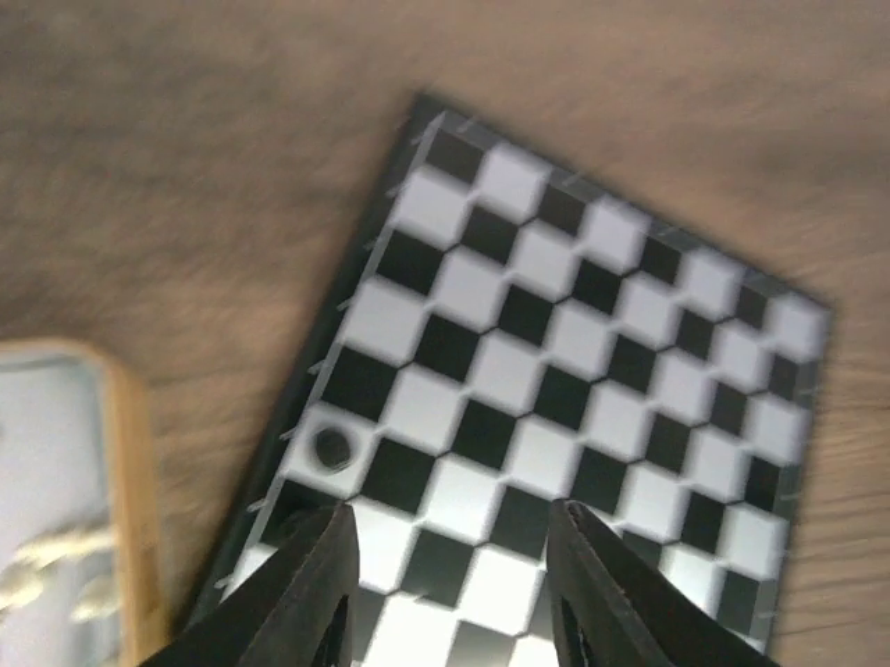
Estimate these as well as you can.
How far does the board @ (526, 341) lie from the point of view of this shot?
Maybe 11in.
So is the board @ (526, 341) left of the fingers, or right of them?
Right, as far as I can tell.
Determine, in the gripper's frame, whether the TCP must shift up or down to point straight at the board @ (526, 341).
It's down in the gripper's frame.
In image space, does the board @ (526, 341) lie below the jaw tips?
No.
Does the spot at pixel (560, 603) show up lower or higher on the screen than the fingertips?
In the frame, the spot at pixel (560, 603) appears lower than the fingertips.
